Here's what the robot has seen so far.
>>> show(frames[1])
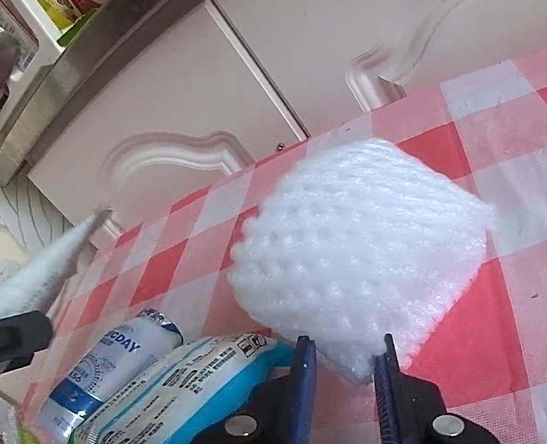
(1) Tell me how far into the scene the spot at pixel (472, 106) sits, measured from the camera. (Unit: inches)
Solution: 8.7
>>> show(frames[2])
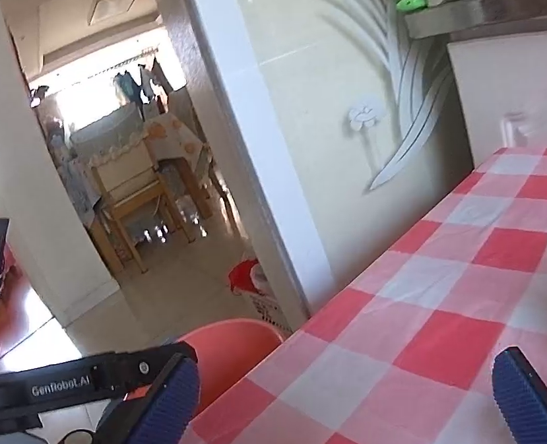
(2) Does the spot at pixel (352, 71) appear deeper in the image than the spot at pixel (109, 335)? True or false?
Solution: False
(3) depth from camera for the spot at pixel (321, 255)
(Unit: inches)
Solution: 20.0
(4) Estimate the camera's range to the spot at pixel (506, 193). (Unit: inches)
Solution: 14.1
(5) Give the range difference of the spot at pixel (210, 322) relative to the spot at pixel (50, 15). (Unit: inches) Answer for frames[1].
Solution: -5.5
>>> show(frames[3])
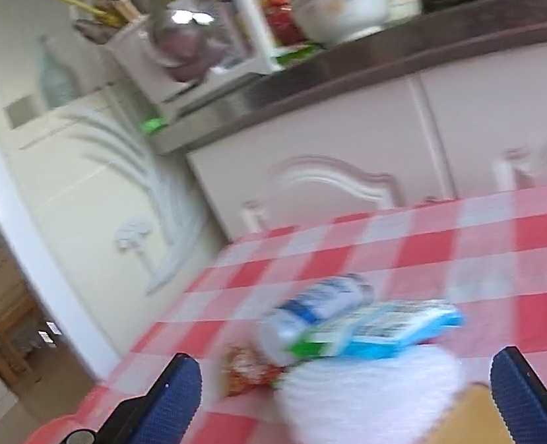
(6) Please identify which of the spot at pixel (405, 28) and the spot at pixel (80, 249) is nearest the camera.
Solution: spot at pixel (405, 28)
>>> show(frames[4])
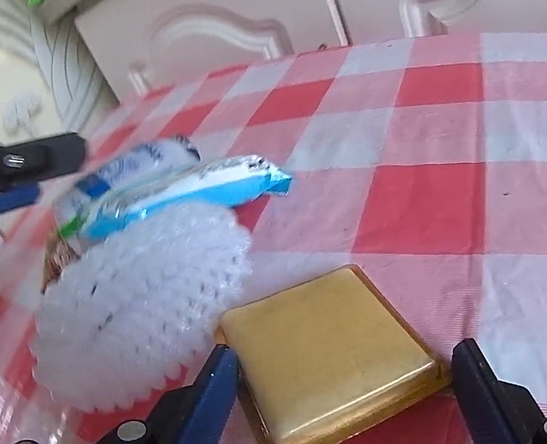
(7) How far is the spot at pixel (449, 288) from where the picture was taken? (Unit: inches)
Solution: 5.3
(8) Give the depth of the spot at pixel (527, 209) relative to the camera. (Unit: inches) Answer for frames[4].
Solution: 5.6
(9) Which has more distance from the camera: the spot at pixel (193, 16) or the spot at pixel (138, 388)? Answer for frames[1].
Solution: spot at pixel (193, 16)
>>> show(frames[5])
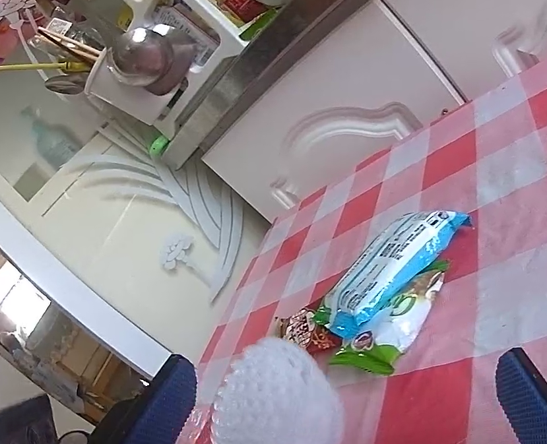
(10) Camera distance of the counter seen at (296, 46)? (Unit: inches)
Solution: 17.2
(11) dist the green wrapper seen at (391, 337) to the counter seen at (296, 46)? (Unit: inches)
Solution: 14.1
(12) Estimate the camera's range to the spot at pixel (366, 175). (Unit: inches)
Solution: 17.6
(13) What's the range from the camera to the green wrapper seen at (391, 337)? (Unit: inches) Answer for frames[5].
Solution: 7.8
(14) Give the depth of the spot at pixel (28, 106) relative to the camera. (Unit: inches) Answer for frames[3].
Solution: 21.9
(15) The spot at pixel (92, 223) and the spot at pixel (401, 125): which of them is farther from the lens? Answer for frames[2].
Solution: spot at pixel (92, 223)
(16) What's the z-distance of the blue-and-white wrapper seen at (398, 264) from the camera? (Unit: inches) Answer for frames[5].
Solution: 8.8
